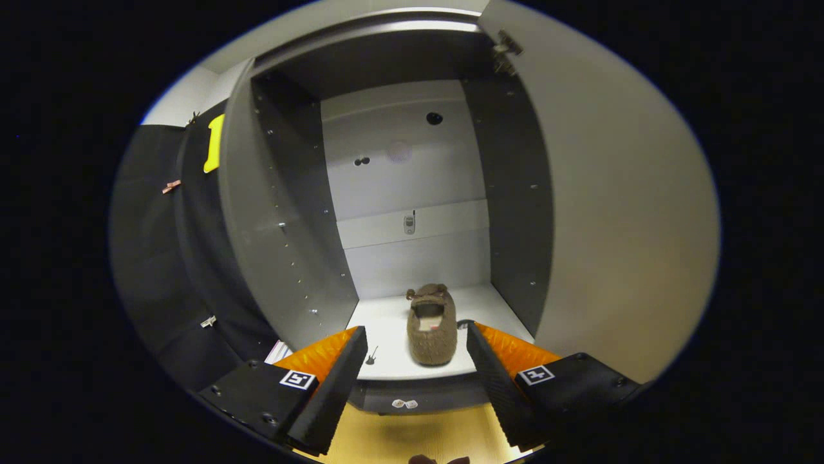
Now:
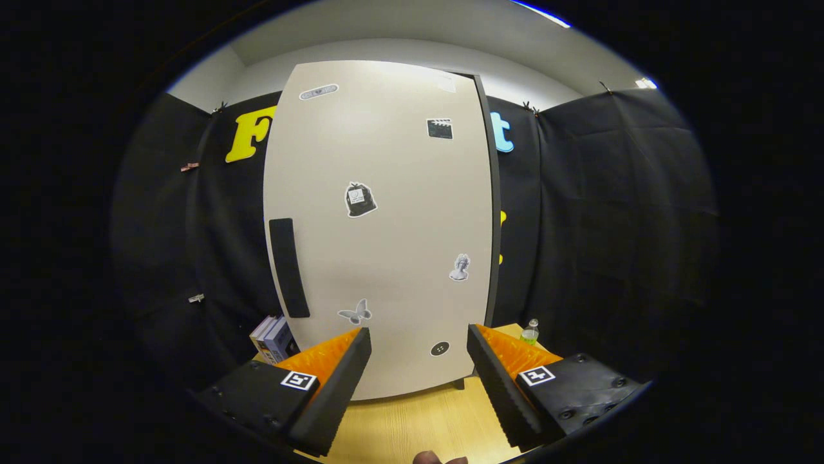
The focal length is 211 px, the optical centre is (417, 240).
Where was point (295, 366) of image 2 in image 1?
on the gripper
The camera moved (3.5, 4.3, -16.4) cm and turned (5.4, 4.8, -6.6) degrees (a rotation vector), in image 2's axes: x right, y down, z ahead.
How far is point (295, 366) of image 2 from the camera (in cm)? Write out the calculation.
In image 1: it moves with the camera, so can't triangulate
Estimated depth ≈ 8.0 cm
